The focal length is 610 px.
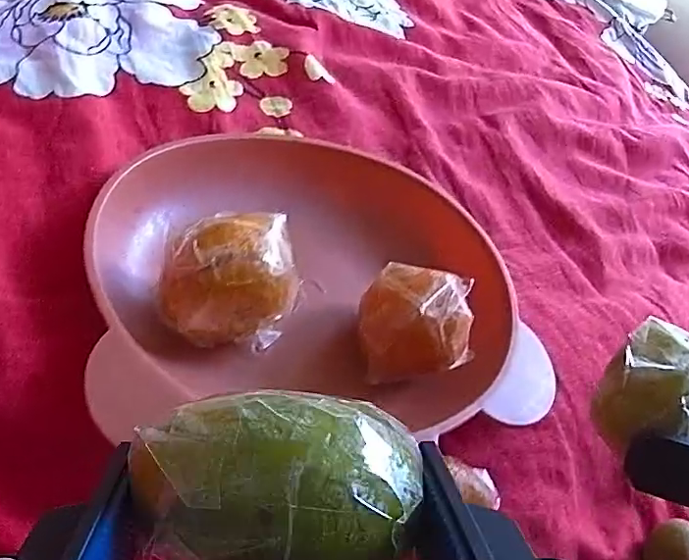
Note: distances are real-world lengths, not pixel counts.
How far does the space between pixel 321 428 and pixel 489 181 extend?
0.231 metres

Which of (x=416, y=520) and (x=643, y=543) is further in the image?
(x=643, y=543)

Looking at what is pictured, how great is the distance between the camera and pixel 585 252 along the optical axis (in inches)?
11.46

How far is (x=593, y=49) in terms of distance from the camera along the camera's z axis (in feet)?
1.587

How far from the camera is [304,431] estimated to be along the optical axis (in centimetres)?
9.8

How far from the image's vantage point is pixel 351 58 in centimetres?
31.9

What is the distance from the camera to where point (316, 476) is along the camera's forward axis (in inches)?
3.64

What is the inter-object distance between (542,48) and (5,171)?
16.10 inches

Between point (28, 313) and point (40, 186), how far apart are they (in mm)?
55

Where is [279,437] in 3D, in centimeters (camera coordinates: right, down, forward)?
(-1.0, 2.5, 9.5)

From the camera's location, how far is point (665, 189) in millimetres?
352

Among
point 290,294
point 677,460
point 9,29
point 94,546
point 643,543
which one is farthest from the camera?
point 9,29

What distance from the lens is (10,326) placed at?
0.525 feet

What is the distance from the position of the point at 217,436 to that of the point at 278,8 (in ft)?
0.952

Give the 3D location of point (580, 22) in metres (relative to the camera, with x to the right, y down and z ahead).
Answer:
(0.236, -0.252, 0.524)

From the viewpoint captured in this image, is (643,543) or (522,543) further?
(643,543)

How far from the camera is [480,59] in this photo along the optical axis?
393 millimetres

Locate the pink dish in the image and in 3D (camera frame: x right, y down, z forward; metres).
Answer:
(118,218), at (-0.073, -0.021, 0.187)
